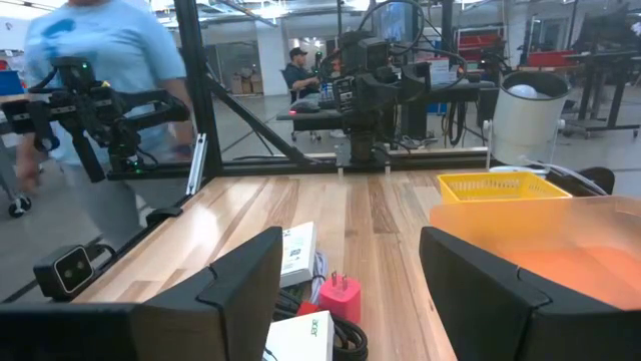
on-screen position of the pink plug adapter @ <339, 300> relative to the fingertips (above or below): below
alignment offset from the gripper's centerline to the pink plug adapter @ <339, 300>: right: 0.4 centimetres, down: 15.2 centimetres
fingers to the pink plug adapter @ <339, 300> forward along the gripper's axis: 15.0 centimetres
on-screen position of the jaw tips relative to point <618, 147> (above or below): below
